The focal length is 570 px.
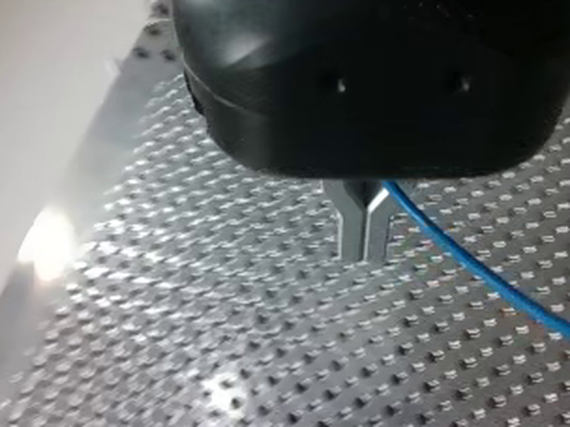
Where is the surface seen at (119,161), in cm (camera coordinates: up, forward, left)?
(4.4, 50.2, 14.2)

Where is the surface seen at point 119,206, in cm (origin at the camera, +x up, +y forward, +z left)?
(0.5, 47.7, 13.6)

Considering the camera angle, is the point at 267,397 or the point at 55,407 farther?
the point at 55,407

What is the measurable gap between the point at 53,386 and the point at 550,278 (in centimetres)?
35.0

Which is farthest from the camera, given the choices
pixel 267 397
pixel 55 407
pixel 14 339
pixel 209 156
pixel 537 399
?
pixel 209 156

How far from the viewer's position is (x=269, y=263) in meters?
0.424

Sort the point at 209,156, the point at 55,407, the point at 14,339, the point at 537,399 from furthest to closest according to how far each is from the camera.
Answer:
1. the point at 209,156
2. the point at 14,339
3. the point at 55,407
4. the point at 537,399

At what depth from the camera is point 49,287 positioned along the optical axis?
1.477 ft

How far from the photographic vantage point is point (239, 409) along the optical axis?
0.372 metres

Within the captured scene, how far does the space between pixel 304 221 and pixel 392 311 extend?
0.323 ft

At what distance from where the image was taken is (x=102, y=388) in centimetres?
40.0

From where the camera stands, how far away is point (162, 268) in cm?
43.9

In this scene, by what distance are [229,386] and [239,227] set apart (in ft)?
0.401

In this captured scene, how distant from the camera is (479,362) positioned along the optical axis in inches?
13.99

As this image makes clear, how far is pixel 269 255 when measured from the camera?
0.426 m

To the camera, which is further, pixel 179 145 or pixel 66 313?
pixel 179 145

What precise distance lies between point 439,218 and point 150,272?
0.221m

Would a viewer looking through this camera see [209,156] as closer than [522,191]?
No

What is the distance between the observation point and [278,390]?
372 mm

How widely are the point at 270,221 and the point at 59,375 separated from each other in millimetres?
187

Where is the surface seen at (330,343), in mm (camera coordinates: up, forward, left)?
(-88, 380, -31)

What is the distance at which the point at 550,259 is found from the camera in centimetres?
38.0

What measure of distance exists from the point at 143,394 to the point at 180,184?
17.0cm
